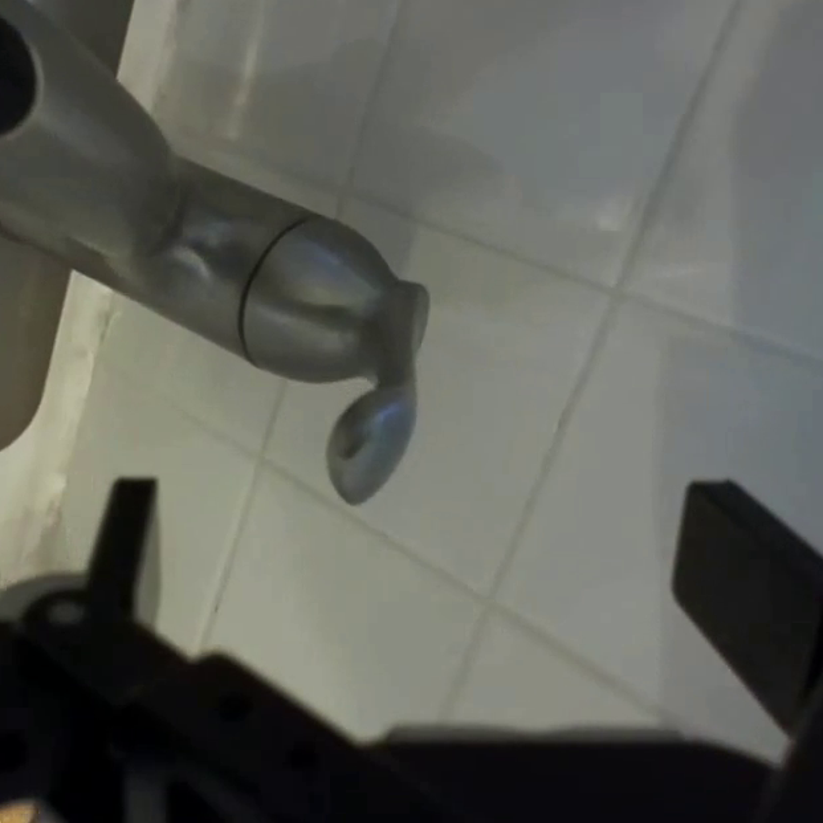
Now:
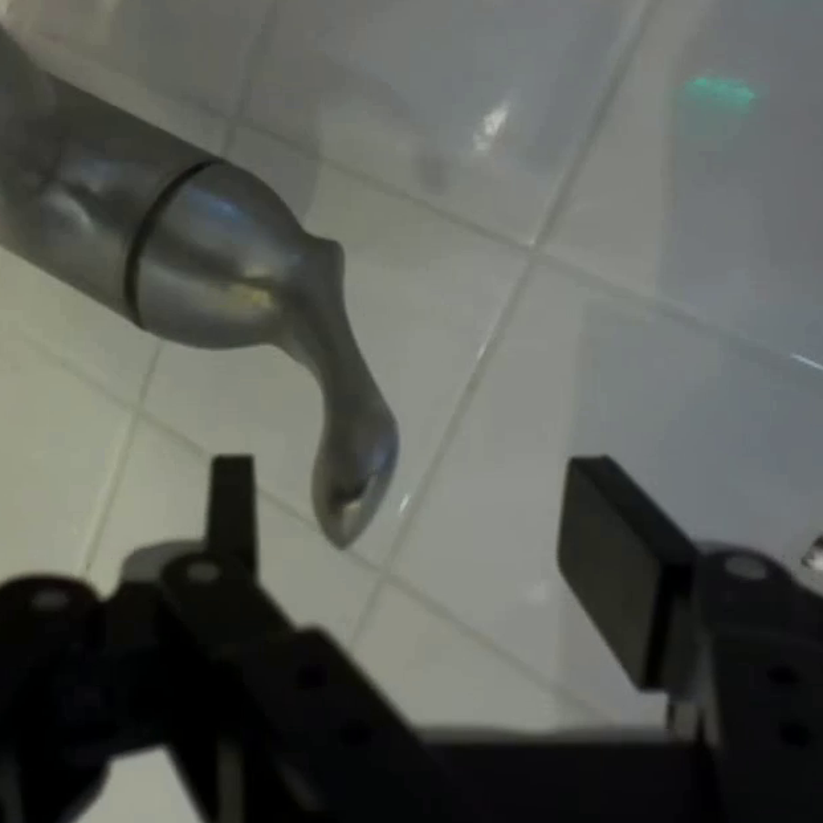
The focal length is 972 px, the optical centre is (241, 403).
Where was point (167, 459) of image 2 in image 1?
[289, 507]
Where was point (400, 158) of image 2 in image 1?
[491, 215]
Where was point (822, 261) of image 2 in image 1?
out of view
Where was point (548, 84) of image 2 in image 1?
[621, 139]
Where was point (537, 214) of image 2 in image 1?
[617, 256]
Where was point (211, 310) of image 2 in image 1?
[314, 344]
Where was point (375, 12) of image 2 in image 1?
[465, 90]
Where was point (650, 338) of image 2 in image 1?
[730, 365]
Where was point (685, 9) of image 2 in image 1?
[743, 64]
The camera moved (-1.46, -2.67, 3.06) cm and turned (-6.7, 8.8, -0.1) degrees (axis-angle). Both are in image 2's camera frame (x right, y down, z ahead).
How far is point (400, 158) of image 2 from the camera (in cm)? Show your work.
Match in image 1: (491, 215)
Lens distortion: small
Corrected for the turn = (491, 215) rotated by (6.7, -8.8, 0.1) degrees = (342, 101)
Shift in x = 342 − 400 = -58 px
Pixels from centre = 342 − 241 = 101 px
Depth = (focal length × move right − pixels from centre × move ahead) / shift = (972 × (-1.46) − 101 × 3.06) / (-58) = (-1419.12 − 309.06) / (-58) = -1728.18 / (-58) = 29.8 cm
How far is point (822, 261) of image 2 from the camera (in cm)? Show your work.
Match in image 1: out of view, so can't triangulate
Depth by eye ≈ 23.9 cm
